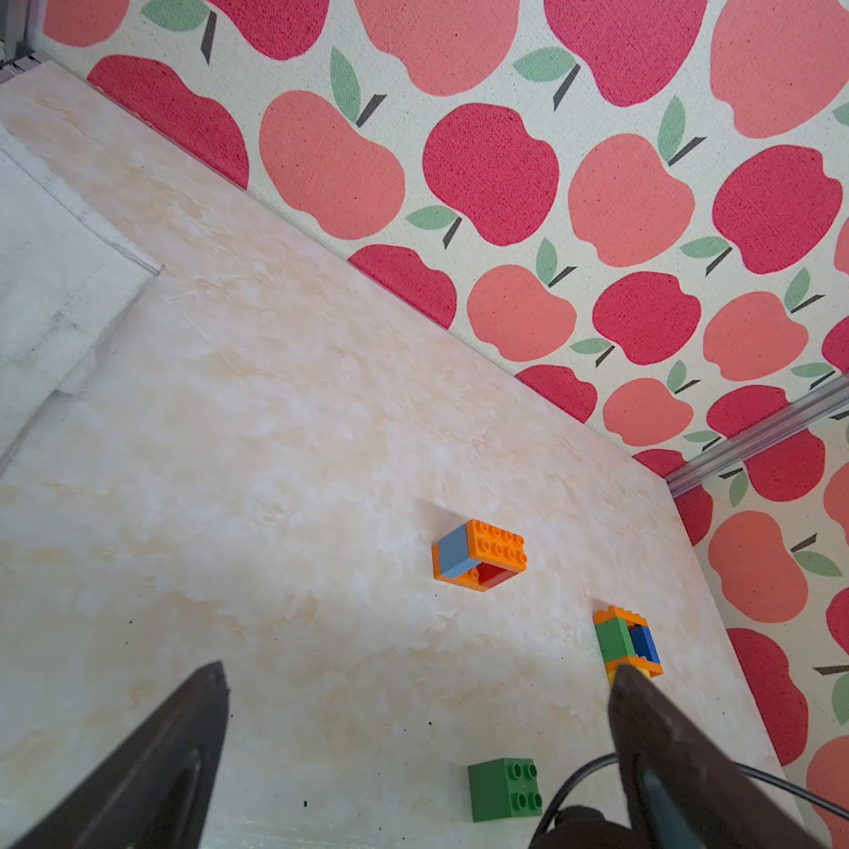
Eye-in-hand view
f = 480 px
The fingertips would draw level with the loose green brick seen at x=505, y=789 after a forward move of 12.3 cm.
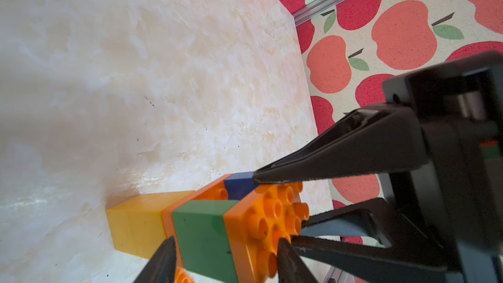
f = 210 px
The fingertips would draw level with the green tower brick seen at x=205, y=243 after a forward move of 0.9 cm.
